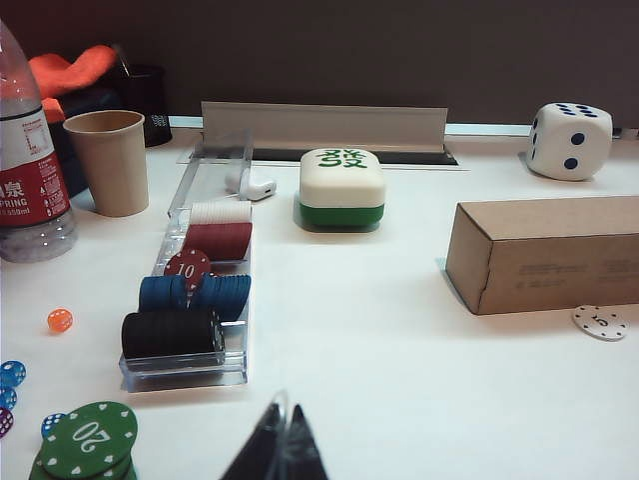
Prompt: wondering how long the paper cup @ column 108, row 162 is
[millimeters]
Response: Estimated 111 mm.

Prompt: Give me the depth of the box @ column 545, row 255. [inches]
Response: Approximately 13.3 in.

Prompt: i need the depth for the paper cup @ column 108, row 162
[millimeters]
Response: It's 446 mm away.

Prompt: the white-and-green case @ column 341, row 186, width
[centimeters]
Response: My estimate is 8.4 cm.

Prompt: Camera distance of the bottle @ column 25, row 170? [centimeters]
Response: Looks like 36.6 cm.

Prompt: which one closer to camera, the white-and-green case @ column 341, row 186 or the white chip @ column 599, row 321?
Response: the white chip

